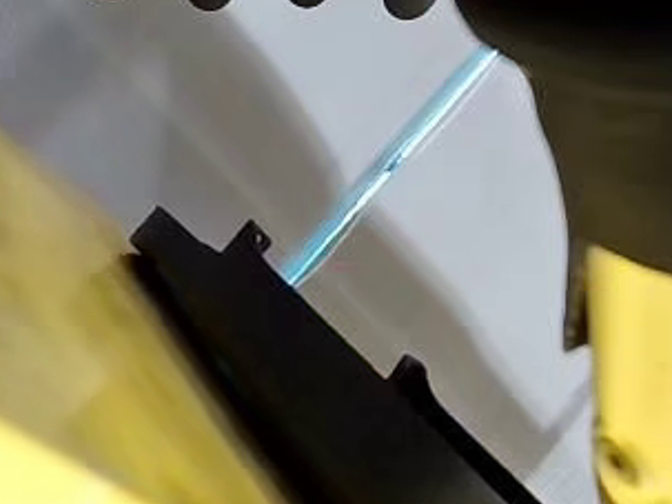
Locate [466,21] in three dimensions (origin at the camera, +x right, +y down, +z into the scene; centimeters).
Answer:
(1.3, -2.4, 7.2)

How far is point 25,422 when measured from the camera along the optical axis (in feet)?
0.344

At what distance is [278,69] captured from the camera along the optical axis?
666 millimetres

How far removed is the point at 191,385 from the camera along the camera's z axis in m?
0.207

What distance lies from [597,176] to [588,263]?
14 millimetres

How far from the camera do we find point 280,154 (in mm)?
694

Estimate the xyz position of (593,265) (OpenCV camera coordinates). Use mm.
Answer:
(27, 1, 80)

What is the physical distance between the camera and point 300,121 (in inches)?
27.31

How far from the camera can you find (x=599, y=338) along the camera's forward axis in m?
0.088

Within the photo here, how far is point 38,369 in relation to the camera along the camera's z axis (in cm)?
12.6

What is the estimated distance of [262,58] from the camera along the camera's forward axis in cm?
65.5

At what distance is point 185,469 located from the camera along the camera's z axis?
0.481ft

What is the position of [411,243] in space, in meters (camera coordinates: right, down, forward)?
(0.080, -0.011, 0.775)
